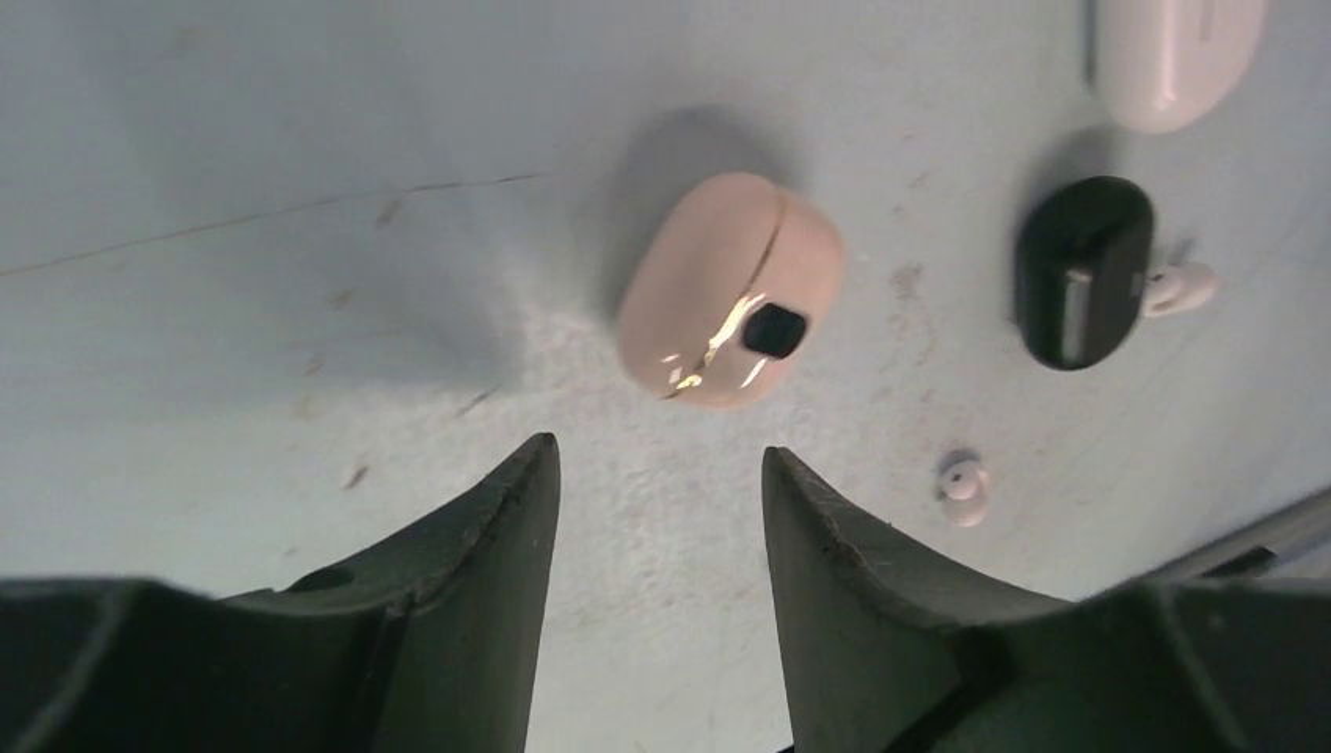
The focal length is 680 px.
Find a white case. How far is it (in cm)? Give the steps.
Position in the image: (1176, 55)
Edges: (1093, 66), (1247, 66)
Span in the image = 1247 - 1093 = 154 px
Physical span ≈ 3.6 cm
Depth = focal length × physical span / span in the image = 680 × 3.6 / 154 = 15.9 cm
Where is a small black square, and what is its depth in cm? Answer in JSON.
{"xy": [773, 330], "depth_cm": 14.6}
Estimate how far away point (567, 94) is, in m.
0.125
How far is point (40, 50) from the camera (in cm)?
9.3
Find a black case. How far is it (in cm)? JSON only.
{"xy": [1082, 272], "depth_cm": 18.7}
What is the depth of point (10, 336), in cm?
10.9
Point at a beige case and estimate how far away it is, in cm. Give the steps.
Position in the image: (732, 291)
Edges: (670, 397), (788, 192)
Span in the image = √((788 - 670)² + (397 - 192)²) = 237 px
Physical span ≈ 5.0 cm
Depth = focal length × physical span / span in the image = 680 × 5.0 / 237 = 14.3 cm
